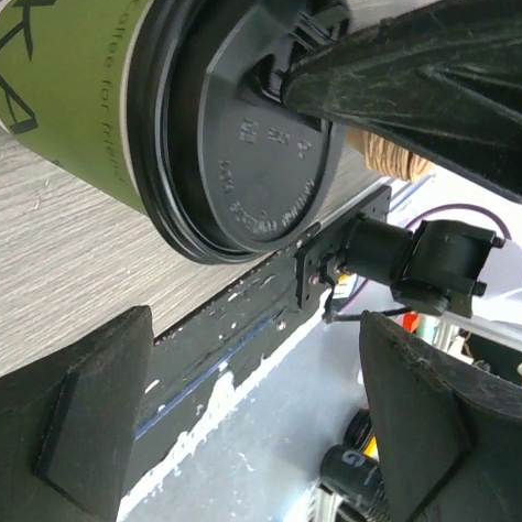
Q: How far across, left or right, is the black plastic lid at column 234, row 158 from the jaws?
A: 5 millimetres left
Q: Tell me the along-axis distance from the gripper's tips to the black plastic lid at column 234, row 158.
A: 19 millimetres
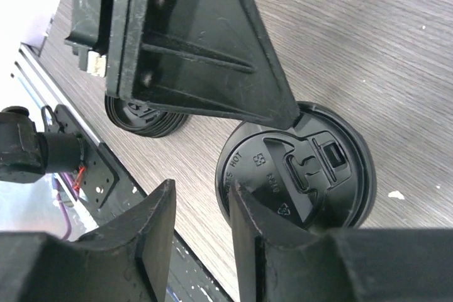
Q: How far across, left or right, is the black plastic lid at column 302, row 166 from the jaws?
A: 53 millimetres right
